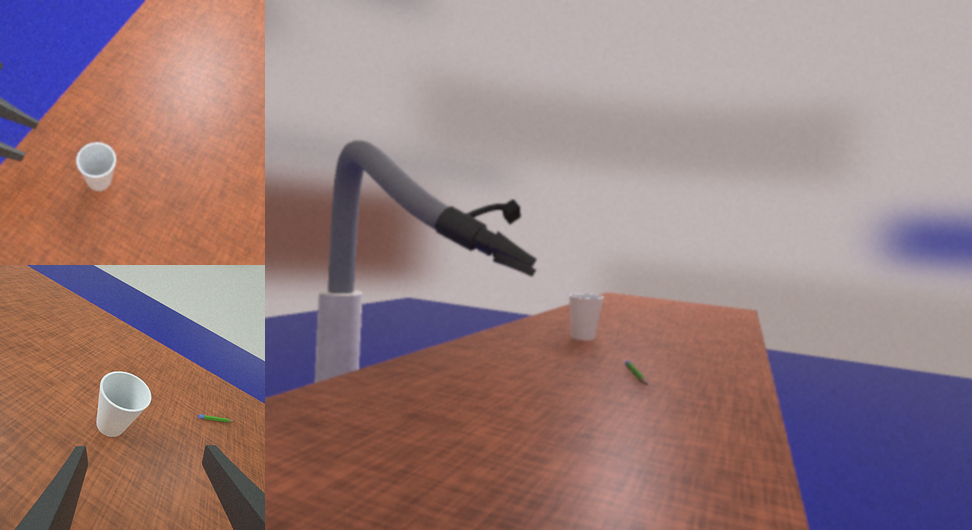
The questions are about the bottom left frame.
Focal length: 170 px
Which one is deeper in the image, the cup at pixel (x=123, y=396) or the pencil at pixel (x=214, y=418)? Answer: pencil
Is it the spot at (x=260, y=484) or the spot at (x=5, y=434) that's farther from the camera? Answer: spot at (x=260, y=484)
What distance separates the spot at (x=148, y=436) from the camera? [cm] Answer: 28.5
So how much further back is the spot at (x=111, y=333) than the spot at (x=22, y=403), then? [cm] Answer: 22.3
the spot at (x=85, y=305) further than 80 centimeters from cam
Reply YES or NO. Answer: NO
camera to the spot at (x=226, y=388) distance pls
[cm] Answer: 49.1
